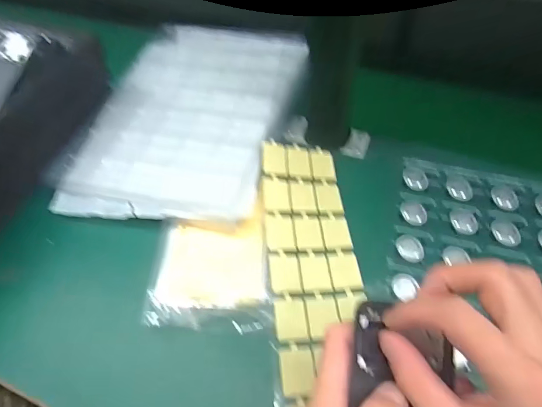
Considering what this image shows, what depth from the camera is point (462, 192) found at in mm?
397

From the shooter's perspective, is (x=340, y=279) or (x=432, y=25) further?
(x=432, y=25)

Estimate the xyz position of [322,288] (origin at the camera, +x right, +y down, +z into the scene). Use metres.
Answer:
(0.047, 0.078, 0.344)

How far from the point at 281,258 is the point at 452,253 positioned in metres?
0.163

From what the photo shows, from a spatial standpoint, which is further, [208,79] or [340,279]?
[208,79]

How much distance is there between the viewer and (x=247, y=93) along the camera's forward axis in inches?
18.28

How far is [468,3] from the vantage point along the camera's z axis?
90.4 cm

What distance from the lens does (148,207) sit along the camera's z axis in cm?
38.1

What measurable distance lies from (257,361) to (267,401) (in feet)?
0.102

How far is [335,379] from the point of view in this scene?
0.201 m

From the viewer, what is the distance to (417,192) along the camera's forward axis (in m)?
0.403

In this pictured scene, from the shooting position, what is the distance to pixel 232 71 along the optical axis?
19.36 inches

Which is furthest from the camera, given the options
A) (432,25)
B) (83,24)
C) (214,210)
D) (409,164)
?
(83,24)

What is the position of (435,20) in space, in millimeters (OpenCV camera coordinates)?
(441, -490, 1000)

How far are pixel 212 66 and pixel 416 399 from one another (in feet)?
1.452

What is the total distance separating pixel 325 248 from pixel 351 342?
0.163m

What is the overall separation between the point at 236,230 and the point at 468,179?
25.8cm

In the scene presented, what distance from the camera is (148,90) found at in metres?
0.484

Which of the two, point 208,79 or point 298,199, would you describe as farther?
point 208,79

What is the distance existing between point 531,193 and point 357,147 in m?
0.187

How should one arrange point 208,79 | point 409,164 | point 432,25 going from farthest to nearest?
1. point 432,25
2. point 208,79
3. point 409,164

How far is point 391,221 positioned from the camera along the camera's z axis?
0.379m

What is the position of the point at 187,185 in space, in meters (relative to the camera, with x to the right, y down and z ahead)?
(-0.088, -0.019, 0.389)
